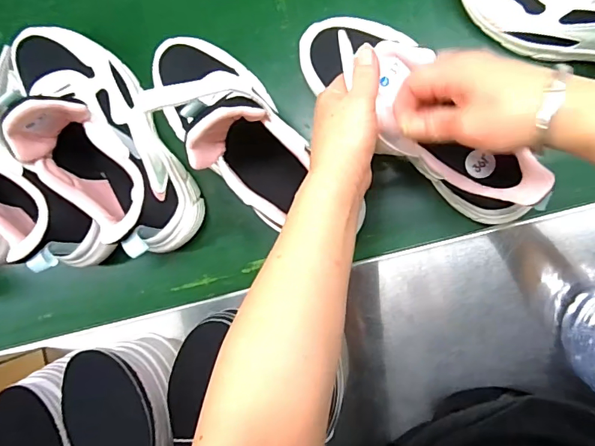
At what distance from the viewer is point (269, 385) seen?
26.3cm

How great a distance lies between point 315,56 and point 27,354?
415 mm

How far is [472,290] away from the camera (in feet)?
1.368

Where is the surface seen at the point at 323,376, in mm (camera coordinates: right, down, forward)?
(17, 95, 282)

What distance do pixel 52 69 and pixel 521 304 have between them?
0.510 meters

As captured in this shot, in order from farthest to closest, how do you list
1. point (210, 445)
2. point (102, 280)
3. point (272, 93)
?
point (102, 280) → point (272, 93) → point (210, 445)

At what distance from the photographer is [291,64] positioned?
47.4 cm

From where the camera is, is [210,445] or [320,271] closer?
[210,445]

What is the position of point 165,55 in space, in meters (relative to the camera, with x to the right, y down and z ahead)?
(-0.125, -0.161, 0.449)

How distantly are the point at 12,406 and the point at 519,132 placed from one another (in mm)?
458

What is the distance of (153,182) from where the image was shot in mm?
433

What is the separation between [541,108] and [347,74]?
14.6 cm

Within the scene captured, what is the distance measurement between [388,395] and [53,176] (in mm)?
366

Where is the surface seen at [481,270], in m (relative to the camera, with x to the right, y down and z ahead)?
(0.172, 0.045, 0.415)

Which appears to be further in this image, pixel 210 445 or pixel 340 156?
pixel 340 156

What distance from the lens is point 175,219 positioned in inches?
17.98

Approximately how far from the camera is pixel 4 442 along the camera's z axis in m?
0.424

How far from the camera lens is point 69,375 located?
40.8cm

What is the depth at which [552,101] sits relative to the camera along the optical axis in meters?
0.240

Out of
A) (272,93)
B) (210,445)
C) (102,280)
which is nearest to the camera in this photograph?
(210,445)

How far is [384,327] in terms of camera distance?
43.2 centimetres

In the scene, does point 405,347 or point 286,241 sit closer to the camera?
point 286,241

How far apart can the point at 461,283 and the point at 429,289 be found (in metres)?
0.030
